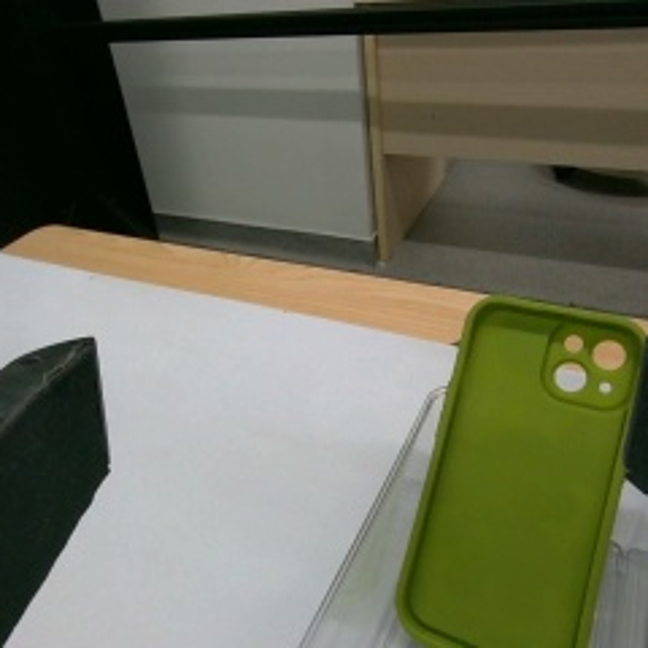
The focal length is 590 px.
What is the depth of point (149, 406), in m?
0.398
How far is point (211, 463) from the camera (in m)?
0.349
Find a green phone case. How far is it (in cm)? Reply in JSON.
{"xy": [530, 473], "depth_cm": 24.7}
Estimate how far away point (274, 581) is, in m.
0.283
